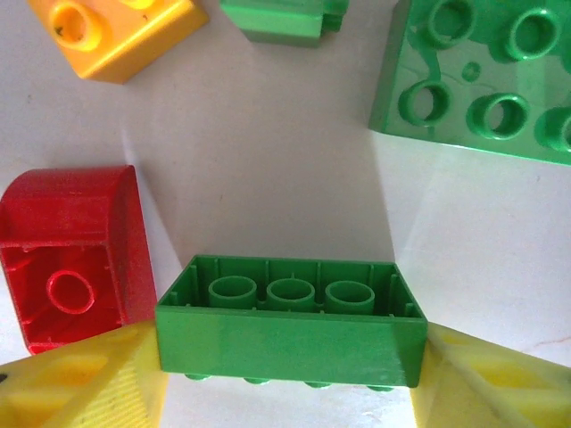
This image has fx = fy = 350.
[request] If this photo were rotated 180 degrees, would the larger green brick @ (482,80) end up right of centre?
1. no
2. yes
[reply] 1
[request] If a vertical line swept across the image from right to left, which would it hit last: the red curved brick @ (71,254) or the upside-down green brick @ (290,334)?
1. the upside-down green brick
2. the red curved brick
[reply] 2
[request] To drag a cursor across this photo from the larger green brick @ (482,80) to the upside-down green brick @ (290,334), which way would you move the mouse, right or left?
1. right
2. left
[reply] 2
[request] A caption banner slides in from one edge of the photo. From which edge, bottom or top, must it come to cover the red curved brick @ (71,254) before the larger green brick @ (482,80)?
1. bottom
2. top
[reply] 1
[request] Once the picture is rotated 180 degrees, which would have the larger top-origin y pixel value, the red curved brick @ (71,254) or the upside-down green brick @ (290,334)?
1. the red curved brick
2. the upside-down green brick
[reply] 1
